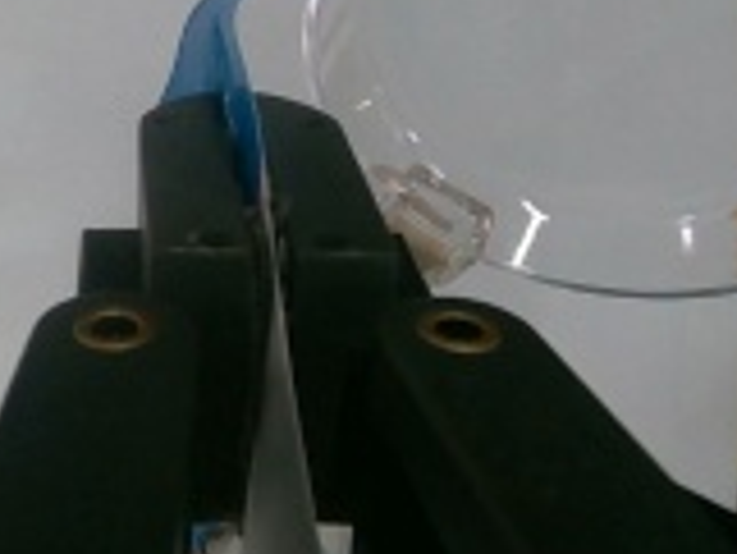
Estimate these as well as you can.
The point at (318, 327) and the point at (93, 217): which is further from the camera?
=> point at (93, 217)
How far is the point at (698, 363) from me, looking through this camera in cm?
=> 32.2
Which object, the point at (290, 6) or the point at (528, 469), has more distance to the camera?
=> point at (290, 6)
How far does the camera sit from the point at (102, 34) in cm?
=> 27.0
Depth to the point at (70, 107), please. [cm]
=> 26.1
